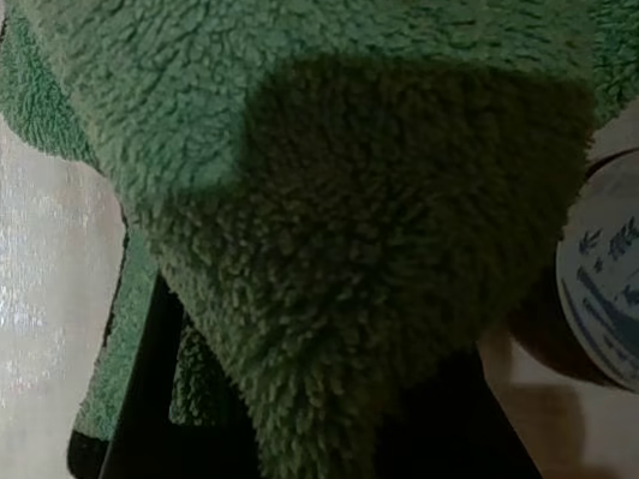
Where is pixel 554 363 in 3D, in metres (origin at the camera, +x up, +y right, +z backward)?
(-0.035, 0.065, -0.228)

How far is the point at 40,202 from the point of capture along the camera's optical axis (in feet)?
0.71

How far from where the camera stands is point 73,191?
21.9 centimetres

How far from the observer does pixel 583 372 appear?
0.21 metres

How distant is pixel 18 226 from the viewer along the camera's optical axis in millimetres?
214

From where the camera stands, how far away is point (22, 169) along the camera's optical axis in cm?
21.5

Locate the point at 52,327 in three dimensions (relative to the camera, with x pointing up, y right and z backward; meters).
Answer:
(-0.025, -0.077, -0.215)

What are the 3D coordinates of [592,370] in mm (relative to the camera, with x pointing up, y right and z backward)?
(-33, 67, -204)

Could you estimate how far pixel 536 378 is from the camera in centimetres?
25.1

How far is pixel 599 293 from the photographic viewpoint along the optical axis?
0.18m

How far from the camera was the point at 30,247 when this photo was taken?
215mm

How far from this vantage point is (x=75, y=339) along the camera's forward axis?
0.22 meters
